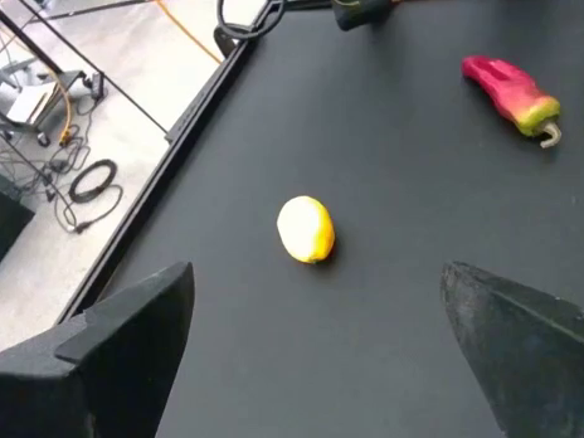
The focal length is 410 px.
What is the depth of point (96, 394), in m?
0.062
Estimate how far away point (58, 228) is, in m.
2.162
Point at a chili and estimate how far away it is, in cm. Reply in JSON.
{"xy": [511, 92], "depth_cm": 36.2}
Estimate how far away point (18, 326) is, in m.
1.871
